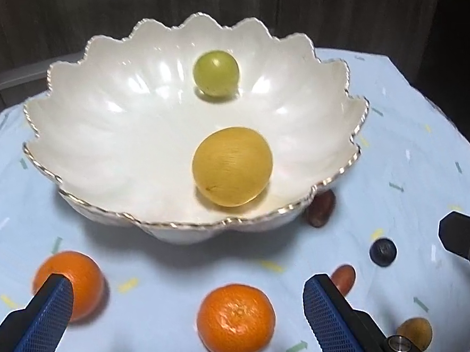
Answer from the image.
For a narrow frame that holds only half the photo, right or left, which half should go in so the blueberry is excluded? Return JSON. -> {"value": "left"}
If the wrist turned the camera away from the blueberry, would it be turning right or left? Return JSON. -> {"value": "left"}
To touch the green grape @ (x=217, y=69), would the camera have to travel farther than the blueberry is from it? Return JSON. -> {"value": "yes"}
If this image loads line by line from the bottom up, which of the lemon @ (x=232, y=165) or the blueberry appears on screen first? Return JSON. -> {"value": "the blueberry"}
